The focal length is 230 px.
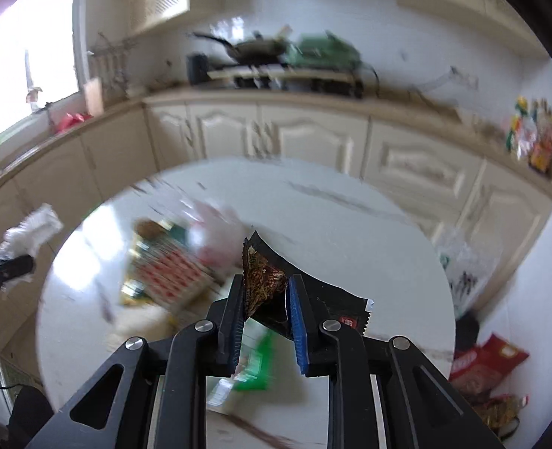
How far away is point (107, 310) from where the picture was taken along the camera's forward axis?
0.656 feet

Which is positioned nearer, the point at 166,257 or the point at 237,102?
the point at 166,257

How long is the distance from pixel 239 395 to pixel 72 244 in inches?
13.93

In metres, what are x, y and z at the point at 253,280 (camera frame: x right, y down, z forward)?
(-0.013, 0.033, 0.134)

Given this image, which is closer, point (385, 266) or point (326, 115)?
point (385, 266)

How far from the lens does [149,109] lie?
3.489 ft

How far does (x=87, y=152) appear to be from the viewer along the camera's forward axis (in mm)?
857

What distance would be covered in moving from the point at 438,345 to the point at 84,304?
406 millimetres

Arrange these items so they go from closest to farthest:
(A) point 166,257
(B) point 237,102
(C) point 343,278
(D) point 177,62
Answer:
(A) point 166,257, (C) point 343,278, (B) point 237,102, (D) point 177,62

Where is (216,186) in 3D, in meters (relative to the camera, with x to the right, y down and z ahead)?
(-0.105, -0.068, 0.397)

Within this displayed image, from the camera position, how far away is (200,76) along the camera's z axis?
1.270 m

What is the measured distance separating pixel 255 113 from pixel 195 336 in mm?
880

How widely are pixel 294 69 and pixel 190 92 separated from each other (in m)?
0.540

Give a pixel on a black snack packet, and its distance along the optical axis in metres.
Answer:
(267,280), 0.136 metres

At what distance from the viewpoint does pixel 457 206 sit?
0.622 m

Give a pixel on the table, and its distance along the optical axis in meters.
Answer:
[360, 243], 0.288 meters

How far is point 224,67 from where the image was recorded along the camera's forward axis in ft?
2.899

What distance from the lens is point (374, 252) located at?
27.5 centimetres

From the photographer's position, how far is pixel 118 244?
282 mm
